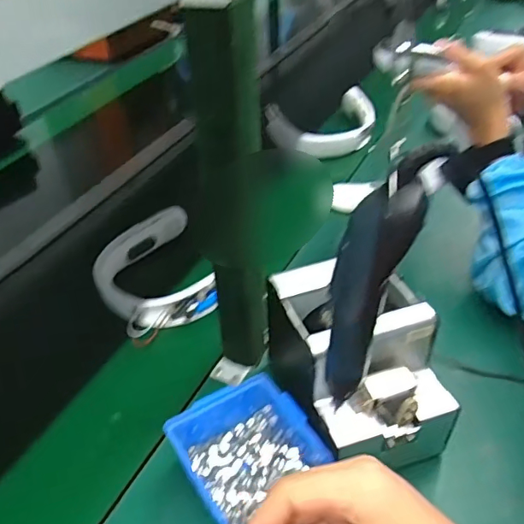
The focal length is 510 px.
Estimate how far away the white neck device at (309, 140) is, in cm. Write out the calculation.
Endpoints: (269, 138), (375, 115)
True span ≈ 23.3 cm
Apparent span = √((375 - 269)² + (138 - 115)²) = 108 px
Distance from the camera = focal length × true span / apparent span = 510 × 23.3 / 108 = 110.0 cm
